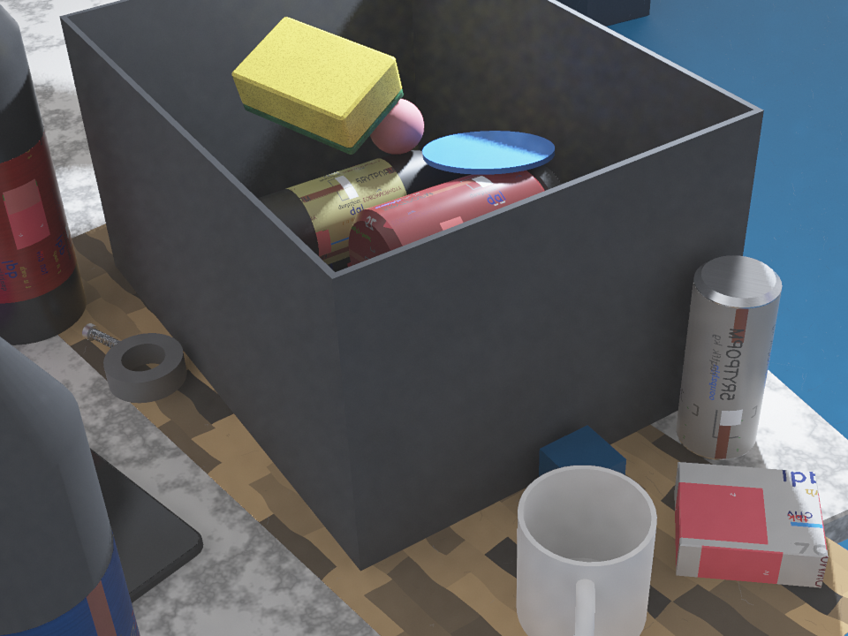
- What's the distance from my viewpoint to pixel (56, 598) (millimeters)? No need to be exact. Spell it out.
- Five hundred forty-seven millimetres
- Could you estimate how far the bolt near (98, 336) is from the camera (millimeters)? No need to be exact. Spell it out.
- Nine hundred fifty-one millimetres
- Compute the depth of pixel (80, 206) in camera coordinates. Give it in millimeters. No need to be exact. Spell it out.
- One thousand one hundred nineteen millimetres
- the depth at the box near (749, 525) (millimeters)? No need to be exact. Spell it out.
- Seven hundred fifty-one millimetres
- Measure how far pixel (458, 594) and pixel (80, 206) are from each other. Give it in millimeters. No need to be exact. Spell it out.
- Five hundred fifty-seven millimetres
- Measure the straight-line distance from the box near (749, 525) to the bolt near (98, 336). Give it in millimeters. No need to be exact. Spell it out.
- Four hundred ninety-six millimetres
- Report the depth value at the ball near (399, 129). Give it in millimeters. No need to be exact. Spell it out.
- Eight hundred eighty-eight millimetres
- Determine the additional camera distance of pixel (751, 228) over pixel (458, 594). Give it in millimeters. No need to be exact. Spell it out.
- One thousand seven hundred seventeen millimetres
